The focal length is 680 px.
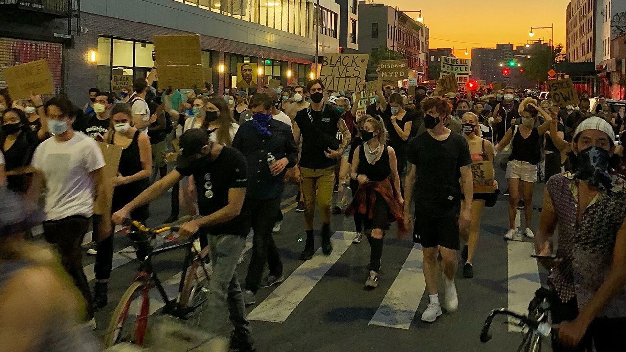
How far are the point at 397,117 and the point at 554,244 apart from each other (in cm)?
412

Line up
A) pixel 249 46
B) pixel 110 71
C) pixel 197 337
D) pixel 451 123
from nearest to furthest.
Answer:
pixel 197 337
pixel 451 123
pixel 110 71
pixel 249 46

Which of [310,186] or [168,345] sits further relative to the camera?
[310,186]

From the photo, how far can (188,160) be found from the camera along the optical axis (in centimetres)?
491

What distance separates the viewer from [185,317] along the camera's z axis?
17.2ft

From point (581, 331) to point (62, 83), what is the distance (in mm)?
23086

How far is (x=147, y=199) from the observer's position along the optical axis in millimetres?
5109

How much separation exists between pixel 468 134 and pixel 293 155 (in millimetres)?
2353

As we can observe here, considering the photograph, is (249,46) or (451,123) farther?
(249,46)

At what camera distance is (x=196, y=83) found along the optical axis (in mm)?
11188

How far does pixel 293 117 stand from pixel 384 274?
4140mm

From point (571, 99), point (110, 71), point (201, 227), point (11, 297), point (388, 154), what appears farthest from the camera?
point (110, 71)

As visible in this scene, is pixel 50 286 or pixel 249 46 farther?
pixel 249 46

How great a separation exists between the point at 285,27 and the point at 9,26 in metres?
28.4

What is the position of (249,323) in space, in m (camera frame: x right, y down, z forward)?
(-0.52, 1.21, 5.56)

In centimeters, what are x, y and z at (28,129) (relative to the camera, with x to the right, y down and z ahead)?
(-333, -55, 791)

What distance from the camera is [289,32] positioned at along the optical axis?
4841cm

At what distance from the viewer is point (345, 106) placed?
14.3 m

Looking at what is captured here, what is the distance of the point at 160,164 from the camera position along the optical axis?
11.6 m

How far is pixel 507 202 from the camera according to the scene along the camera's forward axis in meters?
13.1

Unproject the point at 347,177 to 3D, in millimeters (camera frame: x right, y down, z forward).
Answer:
(579, 29, 11367)

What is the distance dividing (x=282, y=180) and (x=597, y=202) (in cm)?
403

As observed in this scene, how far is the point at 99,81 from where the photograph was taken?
84.9ft
